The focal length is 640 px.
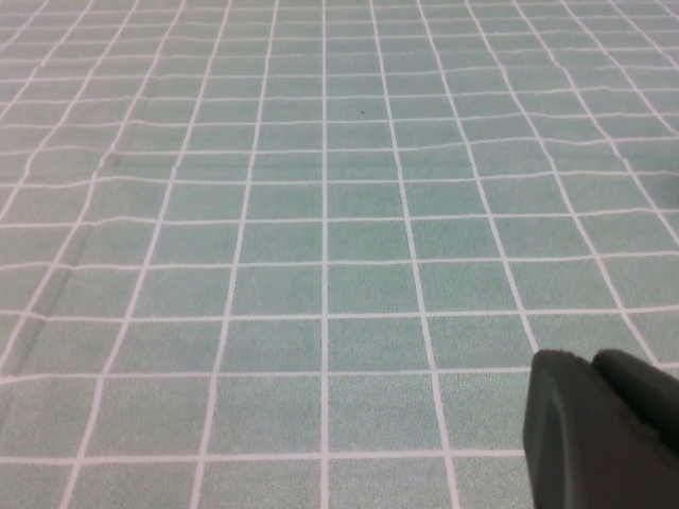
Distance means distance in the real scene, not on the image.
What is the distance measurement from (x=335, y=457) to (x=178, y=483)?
63 mm

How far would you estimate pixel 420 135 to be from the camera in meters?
0.452

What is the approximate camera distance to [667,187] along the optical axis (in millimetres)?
397

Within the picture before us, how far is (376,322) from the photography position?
0.317m

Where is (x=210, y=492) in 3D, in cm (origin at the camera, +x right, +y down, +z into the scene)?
(-4.9, 8.7, 25.2)

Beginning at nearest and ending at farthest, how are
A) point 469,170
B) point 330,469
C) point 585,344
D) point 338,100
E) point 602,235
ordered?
point 330,469 → point 585,344 → point 602,235 → point 469,170 → point 338,100

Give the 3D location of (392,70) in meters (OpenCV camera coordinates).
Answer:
(0.046, -0.164, 0.534)

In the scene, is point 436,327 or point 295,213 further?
point 295,213

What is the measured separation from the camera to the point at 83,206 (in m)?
0.394

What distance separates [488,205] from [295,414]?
185mm

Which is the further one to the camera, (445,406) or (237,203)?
(237,203)

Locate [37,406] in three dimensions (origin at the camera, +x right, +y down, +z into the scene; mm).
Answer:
(-129, 60, 282)

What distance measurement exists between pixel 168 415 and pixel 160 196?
0.548 feet

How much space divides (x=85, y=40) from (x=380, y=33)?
0.271m

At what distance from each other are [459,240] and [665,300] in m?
0.107

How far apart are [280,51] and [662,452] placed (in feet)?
1.783

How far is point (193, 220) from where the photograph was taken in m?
0.381

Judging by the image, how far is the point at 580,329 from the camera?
1.021 ft

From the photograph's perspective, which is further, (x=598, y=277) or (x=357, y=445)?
(x=598, y=277)

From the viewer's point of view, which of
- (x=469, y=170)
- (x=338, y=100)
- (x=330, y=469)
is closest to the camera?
(x=330, y=469)

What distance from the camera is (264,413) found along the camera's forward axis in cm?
27.8

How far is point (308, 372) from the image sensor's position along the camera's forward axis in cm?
29.4

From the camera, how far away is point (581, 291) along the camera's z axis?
330 mm
